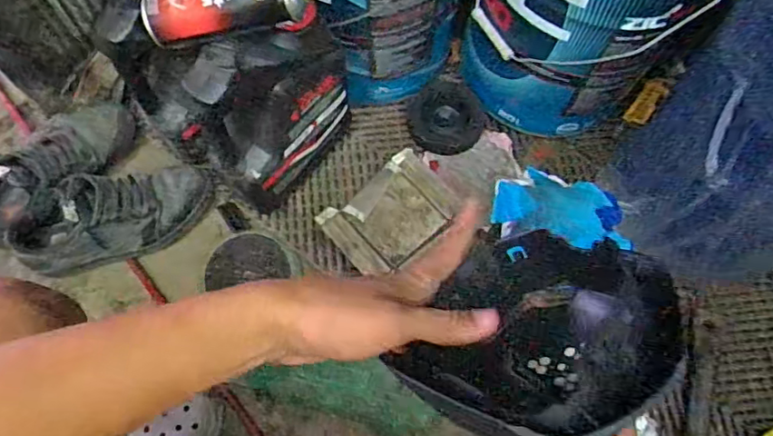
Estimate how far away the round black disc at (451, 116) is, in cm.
90.4
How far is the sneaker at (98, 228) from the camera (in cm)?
81.2
